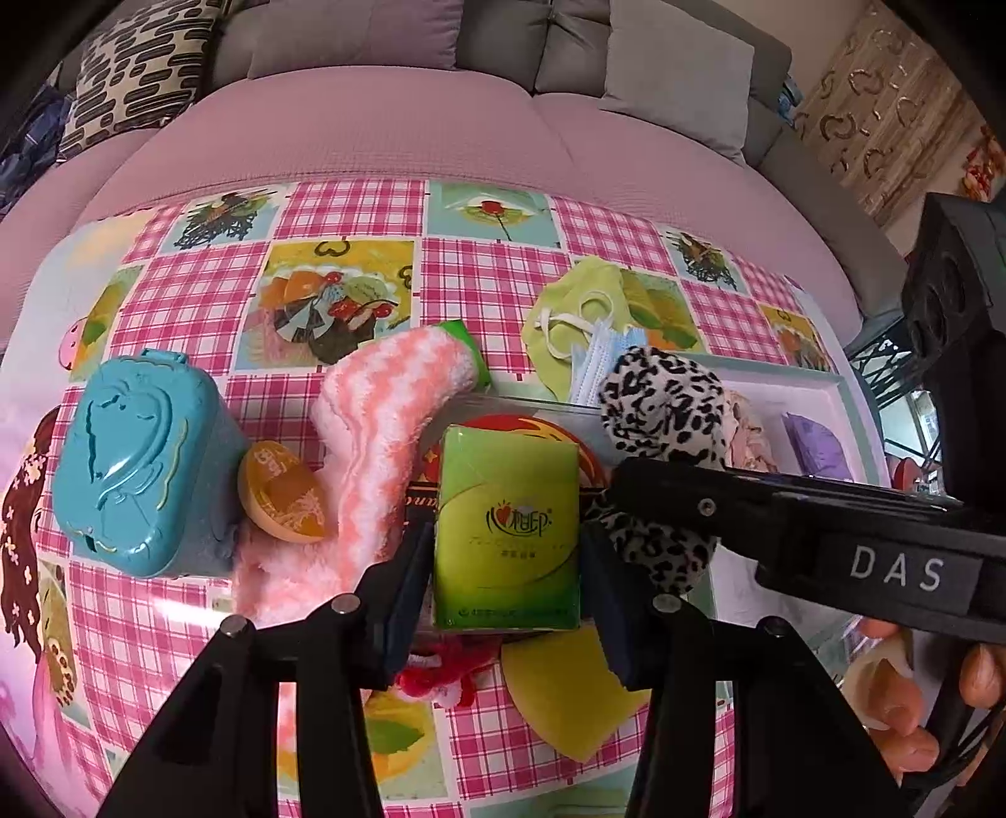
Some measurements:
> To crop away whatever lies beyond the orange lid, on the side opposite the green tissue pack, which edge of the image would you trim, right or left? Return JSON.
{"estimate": "left"}
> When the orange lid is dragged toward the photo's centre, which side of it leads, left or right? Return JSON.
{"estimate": "right"}
